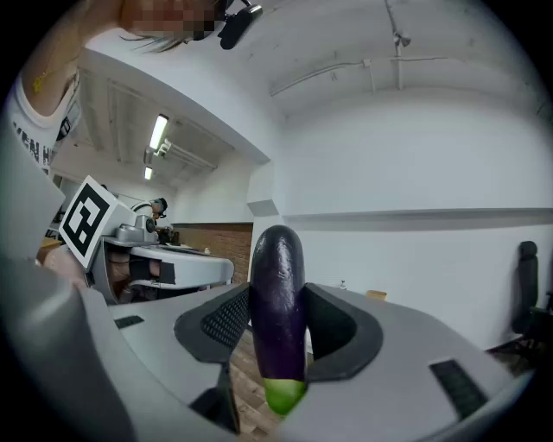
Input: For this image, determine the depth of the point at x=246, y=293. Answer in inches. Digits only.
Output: 3.8
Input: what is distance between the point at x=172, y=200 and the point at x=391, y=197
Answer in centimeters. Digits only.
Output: 737.6
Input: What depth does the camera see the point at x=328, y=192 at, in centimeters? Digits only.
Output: 126.4
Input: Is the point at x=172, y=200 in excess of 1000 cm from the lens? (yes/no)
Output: No.
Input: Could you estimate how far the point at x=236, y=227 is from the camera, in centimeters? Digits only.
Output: 235.4
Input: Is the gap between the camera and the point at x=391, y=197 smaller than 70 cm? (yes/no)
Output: No.
